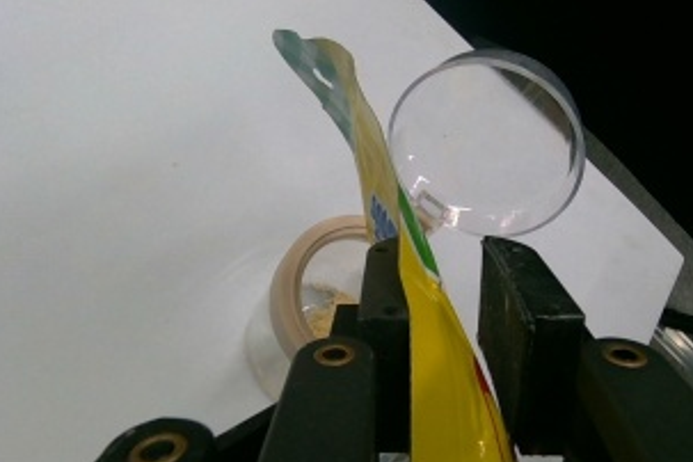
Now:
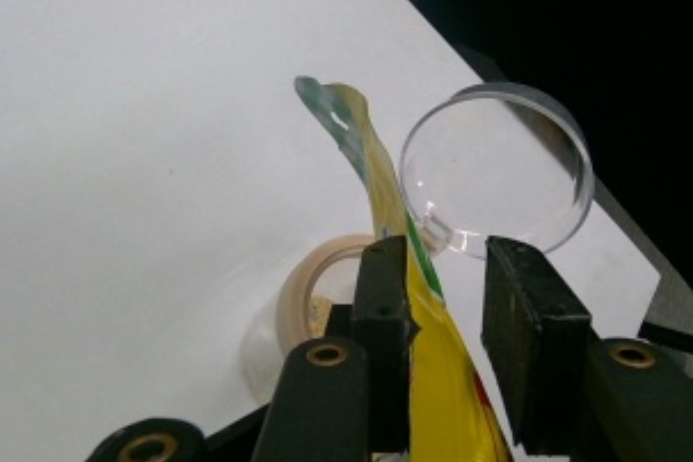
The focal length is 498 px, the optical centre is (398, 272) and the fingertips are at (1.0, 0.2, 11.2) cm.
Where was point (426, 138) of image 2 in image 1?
[416, 107]
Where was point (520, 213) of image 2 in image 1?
[515, 186]
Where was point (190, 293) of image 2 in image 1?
[193, 283]
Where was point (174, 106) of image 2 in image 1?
[176, 99]
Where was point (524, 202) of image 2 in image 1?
[519, 174]
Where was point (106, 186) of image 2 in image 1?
[110, 180]
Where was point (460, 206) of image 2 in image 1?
[454, 182]
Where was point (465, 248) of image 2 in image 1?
[460, 224]
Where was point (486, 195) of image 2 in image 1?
[479, 169]
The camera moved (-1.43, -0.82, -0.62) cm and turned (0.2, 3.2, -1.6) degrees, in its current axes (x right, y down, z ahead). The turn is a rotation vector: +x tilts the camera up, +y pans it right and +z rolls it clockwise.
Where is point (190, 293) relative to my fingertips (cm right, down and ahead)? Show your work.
Same point in image 1: (193, 283)
Lens distortion: small
With the camera's turn undone = (193, 283) rotated by (-0.2, -3.2, 1.6) degrees = (159, 279)
Shift in x = 159 - 190 = -31 px
Pixels from centre = 159 - 398 = -239 px
Depth = (focal length × move right - pixels from centre × move ahead) / shift = (498 × (-1.43) - (-239) × (-0.62)) / (-31) = (-712.14 - 148.18) / (-31) = -860.32 / (-31) = 27.8 cm
Right of the camera = (x - centre x) × depth / focal length = (190 - 398) × 27.8 / 498 = -11.6 cm
Down from the camera = (y - centre y) × depth / focal length = (293 - 272) × 27.8 / 498 = 1.2 cm
From the fingertips = (right, down, depth) - fingertips = (-11.6, 1.2, 27.8) - (1.0, 0.2, 11.2) = (-12.6, 1.0, 16.6) cm
Between the fingers? no
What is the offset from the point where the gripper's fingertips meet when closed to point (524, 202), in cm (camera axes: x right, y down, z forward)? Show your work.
Same point in image 1: (519, 174)
Lens distortion: small
With the camera's turn undone = (519, 174) rotated by (-0.2, -3.2, 1.6) degrees = (492, 180)
Shift in x = 492 - 524 = -32 px
Pixels from centre = 492 - 398 = 94 px
Depth = (focal length × move right - pixels from centre × move ahead) / shift = (498 × (-1.43) - 94 × (-0.62)) / (-32) = (-712.14 - (-58.28)) / (-32) = -653.86 / (-32) = 20.4 cm
Right of the camera = (x - centre x) × depth / focal length = (524 - 398) × 20.4 / 498 = 5.2 cm
Down from the camera = (y - centre y) × depth / focal length = (202 - 272) × 20.4 / 498 = -2.9 cm
From the fingertips = (right, down, depth) - fingertips = (5.2, -2.9, 20.4) - (1.0, 0.2, 11.2) = (4.2, -3.1, 9.2) cm
Between the fingers? no
